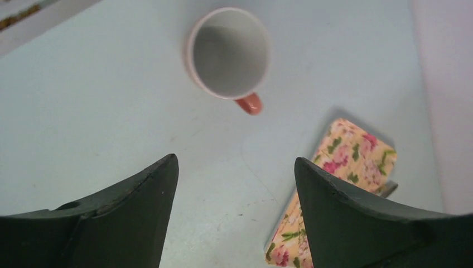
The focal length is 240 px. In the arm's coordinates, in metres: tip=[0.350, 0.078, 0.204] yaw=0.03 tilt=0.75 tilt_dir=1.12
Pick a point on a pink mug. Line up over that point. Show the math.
Pink mug: pixel (227, 52)
Going straight down, the gripper lands at: (179, 116)
Gap right in the image ≈ 0.054 m
Gap up in the image ≈ 0.080 m
Image right, in the arm's axes = (cos(yaw), sin(yaw)) = (cos(0.03), sin(0.03)) = (1.000, 0.030)
Image up, in the arm's axes = (-sin(yaw), cos(yaw)) = (-0.030, 1.000)
Move = gap right * image right + gap up * image up = 0.054 * (1.000, 0.030) + 0.080 * (-0.030, 1.000) = (0.052, 0.082) m
New position = tip + move = (0.350, 0.078) + (0.052, 0.082) = (0.402, 0.160) m
Distance to move = sqrt(0.052^2 + 0.082^2) = 0.097 m
Lined up already (within 0.02 m)? 0.097 >= 0.02, so no
